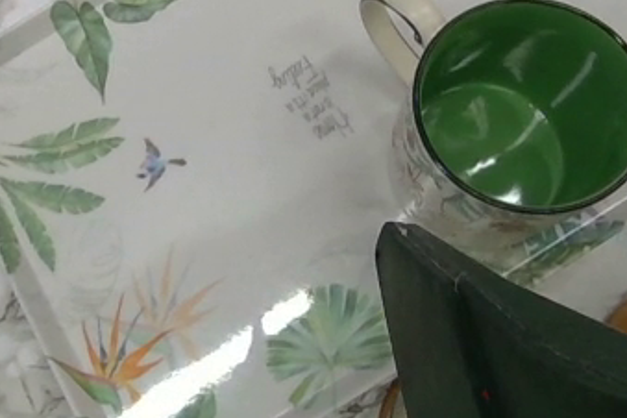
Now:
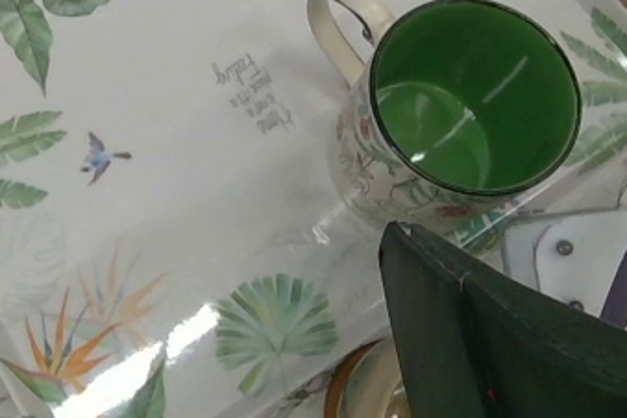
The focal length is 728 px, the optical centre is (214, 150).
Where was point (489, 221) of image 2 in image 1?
[563, 232]
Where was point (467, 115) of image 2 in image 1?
[538, 118]
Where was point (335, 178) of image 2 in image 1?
[393, 186]
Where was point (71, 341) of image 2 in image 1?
[125, 345]
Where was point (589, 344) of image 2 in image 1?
on the gripper
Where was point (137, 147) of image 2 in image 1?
[192, 153]
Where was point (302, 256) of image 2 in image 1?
[357, 266]
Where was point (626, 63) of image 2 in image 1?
out of view
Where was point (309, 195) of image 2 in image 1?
[366, 202]
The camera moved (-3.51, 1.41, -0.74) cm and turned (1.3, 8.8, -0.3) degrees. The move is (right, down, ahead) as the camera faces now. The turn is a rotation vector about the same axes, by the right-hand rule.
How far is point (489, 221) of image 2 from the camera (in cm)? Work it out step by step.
Match in image 1: (563, 232)
Lens distortion: small
With the camera's turn undone = (563, 232) rotated by (-1.3, -8.8, 0.3) degrees = (434, 245)
Disparity in x = 434 - 489 = -55 px
Pixels from centre = 434 - 214 = 220 px
Depth = (focal length * move right - pixels from centre * move ahead) / disparity = (728 * (-3.51) - 220 * (-0.74)) / (-55) = (-2555.28 - (-162.8)) / (-55) = -2392.48 / (-55) = 43.5 cm
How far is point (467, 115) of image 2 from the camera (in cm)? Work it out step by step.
Match in image 1: (538, 118)
Lens distortion: small
With the camera's turn undone = (538, 118) rotated by (-1.3, -8.8, 0.3) degrees = (412, 137)
Disparity in x = 412 - 467 = -55 px
Pixels from centre = 412 - 214 = 198 px
Depth = (focal length * move right - pixels from centre * move ahead) / disparity = (728 * (-3.51) - 198 * (-0.74)) / (-55) = (-2555.28 - (-146.52)) / (-55) = -2408.76 / (-55) = 43.8 cm
